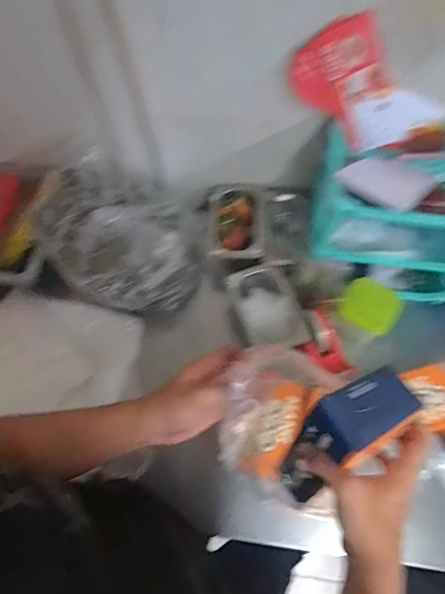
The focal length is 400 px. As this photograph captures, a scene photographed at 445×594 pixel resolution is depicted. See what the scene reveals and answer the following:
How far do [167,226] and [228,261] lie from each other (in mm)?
166

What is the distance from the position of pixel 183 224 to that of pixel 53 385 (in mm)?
387

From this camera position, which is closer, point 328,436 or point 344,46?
point 328,436

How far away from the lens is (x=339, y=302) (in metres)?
0.78

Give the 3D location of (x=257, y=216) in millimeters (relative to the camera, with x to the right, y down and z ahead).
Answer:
(75, -175, 871)

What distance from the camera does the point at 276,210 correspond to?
86.0 cm

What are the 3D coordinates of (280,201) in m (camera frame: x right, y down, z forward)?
(0.125, -0.205, 0.859)

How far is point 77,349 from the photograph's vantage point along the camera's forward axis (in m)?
0.79

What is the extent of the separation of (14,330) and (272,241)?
56.3 cm

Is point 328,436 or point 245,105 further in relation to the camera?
point 245,105

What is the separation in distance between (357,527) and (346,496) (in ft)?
0.09

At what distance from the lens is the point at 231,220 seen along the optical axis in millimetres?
882

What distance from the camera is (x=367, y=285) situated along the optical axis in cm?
77.5

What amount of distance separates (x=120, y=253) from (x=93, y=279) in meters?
0.07

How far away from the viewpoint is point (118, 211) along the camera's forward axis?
2.403 feet

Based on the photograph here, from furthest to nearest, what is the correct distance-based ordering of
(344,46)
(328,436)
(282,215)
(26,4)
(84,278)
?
(282,215)
(84,278)
(344,46)
(26,4)
(328,436)

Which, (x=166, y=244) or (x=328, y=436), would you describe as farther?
(x=166, y=244)

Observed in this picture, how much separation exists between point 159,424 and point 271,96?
559 mm

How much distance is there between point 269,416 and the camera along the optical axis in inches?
28.58

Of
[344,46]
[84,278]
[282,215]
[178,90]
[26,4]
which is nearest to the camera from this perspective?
[26,4]

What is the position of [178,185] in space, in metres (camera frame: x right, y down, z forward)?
(-0.096, -0.243, 0.872)

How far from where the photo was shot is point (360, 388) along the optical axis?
0.43m

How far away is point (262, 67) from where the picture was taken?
632mm
